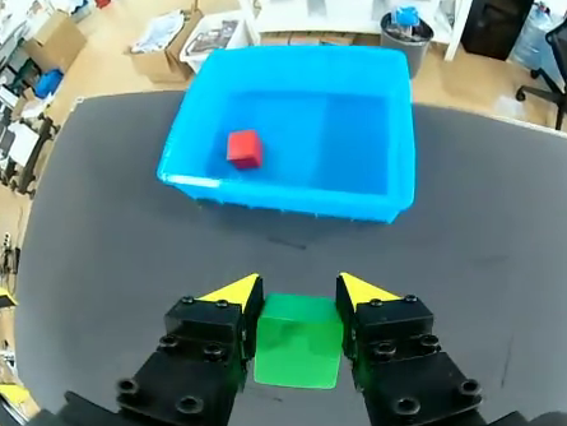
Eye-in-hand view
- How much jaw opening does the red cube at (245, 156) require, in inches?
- roughly 1.4 inches
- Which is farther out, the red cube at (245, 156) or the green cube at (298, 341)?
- The red cube is the more distant one.
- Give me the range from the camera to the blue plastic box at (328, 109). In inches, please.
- Close to 12.1 inches.
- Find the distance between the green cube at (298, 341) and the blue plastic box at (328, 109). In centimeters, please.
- Somewhere around 26.4 centimeters.
